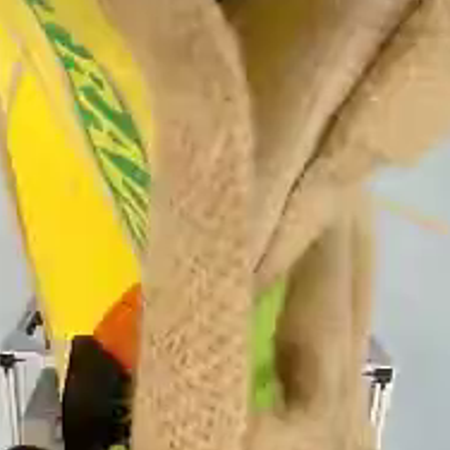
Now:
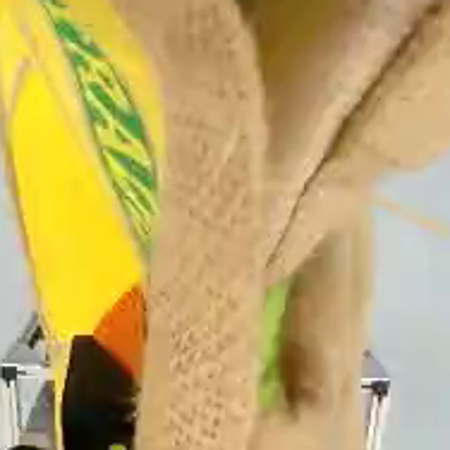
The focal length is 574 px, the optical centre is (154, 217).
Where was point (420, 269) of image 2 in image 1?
[428, 221]
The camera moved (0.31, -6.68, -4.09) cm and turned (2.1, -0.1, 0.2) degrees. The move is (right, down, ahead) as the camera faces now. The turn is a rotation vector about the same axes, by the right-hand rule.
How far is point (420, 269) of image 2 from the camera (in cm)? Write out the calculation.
In image 1: (428, 221)
Lens distortion: small
With the camera's turn undone = (428, 221) rotated by (-2.1, 0.1, -0.2) degrees = (430, 241)
Disparity in y = 241 - 269 = -28 px
Pixels from centre = 241 - 217 = 24 px
Depth = (focal length · move down - pixels from centre · move ahead) / disparity = (574 · (-6.68) - 24 · (-4.09)) / (-28) = (-3834.32 - (-98.16)) / (-28) = -3736.16 / (-28) = 133.4 cm
